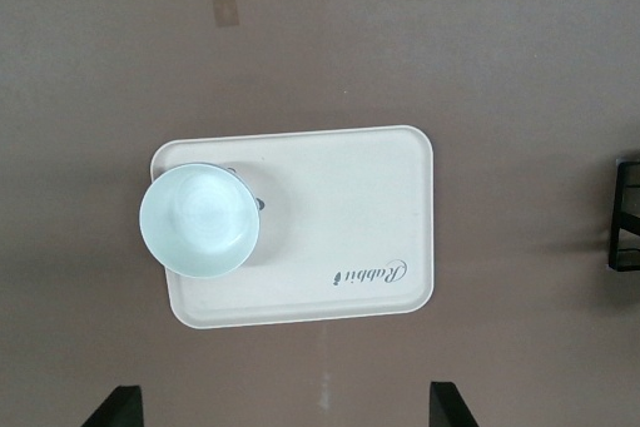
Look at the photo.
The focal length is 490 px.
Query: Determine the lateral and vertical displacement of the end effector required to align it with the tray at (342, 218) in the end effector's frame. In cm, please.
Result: right by 3.6 centimeters, then up by 1.8 centimeters
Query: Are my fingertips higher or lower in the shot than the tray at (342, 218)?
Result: lower
